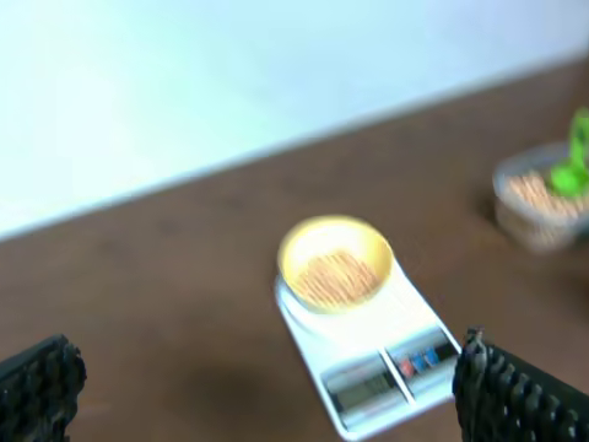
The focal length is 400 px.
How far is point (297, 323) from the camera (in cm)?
46.0
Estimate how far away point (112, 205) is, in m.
0.671
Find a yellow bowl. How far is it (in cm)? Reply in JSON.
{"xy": [322, 235], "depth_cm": 47.4}
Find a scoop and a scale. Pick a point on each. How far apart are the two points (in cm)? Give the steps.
Scoop: pixel (569, 173), depth ~ 52.7 cm
Scale: pixel (379, 350), depth ~ 42.5 cm
Gap in the image plane ~ 34.8 cm
Depth gap = 52.7 - 42.5 = 10.2 cm
Distance = sqrt(gap in the image plane**2 + depth gap**2) = sqrt(34.8**2 + 10.2**2) = 36.3 cm
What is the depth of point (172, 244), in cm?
60.8
